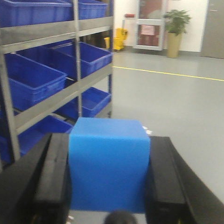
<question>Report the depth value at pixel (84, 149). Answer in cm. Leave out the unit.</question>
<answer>9.6</answer>
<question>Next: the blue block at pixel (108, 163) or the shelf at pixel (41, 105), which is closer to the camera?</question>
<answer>blue block</answer>
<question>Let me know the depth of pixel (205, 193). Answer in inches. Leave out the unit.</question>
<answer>3.1</answer>
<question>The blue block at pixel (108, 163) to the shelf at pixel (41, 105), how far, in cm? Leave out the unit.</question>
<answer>114.3</answer>
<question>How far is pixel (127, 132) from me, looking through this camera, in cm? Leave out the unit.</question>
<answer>10.0</answer>
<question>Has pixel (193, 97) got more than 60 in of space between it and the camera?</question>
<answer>Yes.</answer>
